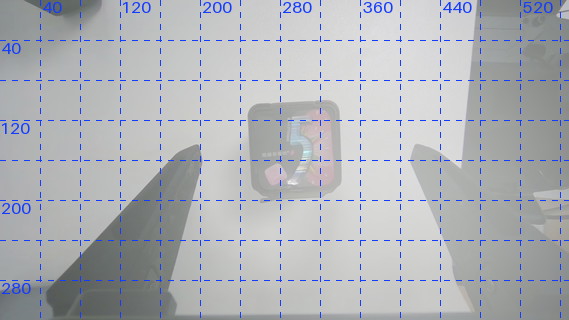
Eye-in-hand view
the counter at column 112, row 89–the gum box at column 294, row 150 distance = 16.0 centimeters
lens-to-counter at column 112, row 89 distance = 20.8 centimeters
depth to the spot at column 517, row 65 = 30.0 centimeters
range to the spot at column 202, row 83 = 20.6 centimeters
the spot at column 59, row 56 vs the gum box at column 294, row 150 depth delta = 7.8 centimeters
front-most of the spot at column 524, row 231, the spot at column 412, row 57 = the spot at column 524, row 231
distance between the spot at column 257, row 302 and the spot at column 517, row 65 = 35.0 centimeters
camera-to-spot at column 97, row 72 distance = 20.7 centimeters
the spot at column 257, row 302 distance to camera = 21.7 centimeters
